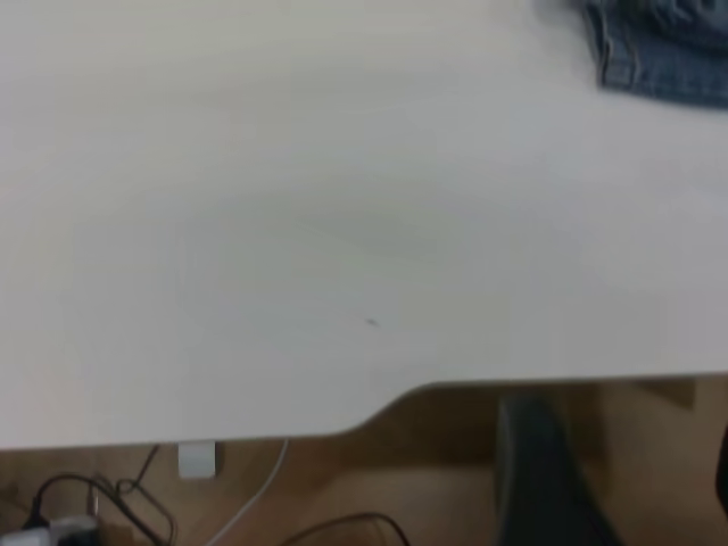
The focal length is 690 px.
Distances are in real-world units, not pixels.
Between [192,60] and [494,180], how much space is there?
0.564ft

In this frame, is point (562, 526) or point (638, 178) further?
point (638, 178)

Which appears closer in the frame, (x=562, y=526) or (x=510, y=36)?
(x=562, y=526)

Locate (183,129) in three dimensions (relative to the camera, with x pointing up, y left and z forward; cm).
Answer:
(7.8, 9.7, 36.2)

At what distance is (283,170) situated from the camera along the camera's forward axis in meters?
0.356

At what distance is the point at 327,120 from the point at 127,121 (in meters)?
0.102

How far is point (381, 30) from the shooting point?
377 mm

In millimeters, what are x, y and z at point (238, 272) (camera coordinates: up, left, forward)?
(4, 65, 337)

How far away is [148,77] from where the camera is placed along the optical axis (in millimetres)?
371

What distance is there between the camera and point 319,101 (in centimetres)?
36.7

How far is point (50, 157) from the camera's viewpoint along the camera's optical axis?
34.8 centimetres

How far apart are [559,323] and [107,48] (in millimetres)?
275

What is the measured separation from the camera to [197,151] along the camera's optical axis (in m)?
0.358

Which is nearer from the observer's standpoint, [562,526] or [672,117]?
[562,526]

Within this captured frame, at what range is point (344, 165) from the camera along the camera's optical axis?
35.6 cm

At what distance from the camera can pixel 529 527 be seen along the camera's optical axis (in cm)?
8.4

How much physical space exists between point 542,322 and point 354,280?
0.091m

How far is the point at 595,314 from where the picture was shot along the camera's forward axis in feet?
1.079

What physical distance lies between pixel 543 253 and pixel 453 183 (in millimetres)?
57

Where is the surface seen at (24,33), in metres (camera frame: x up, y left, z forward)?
(0.130, 0.184, 0.371)

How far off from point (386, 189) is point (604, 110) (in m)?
0.121
